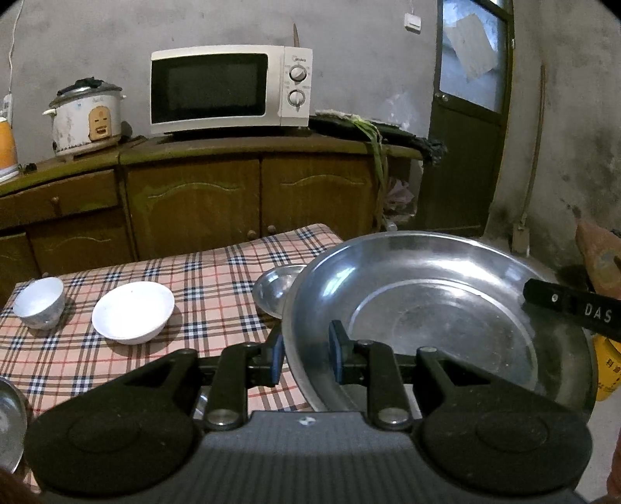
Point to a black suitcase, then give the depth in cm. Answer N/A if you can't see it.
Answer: N/A
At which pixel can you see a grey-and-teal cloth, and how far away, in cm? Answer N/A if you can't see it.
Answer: N/A
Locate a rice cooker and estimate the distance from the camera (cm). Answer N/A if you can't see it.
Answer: [85, 116], 60cm
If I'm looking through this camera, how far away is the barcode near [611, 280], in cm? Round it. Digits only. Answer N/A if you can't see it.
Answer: N/A
